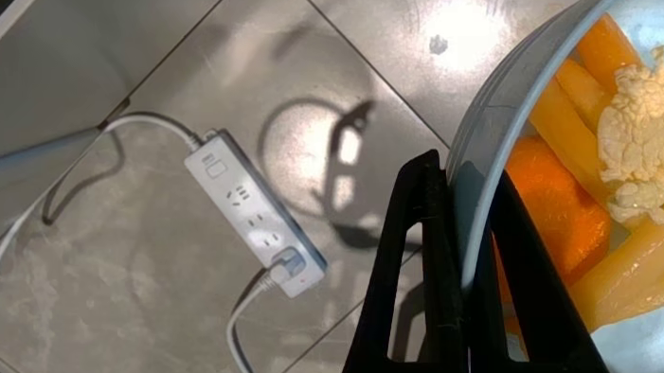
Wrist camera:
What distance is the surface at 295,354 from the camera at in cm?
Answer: about 81.1 cm
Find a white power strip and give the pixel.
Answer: 253,211
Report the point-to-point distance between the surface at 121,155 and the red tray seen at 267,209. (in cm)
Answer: not in this picture
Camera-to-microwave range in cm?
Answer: not in view
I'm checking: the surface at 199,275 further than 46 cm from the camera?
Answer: yes
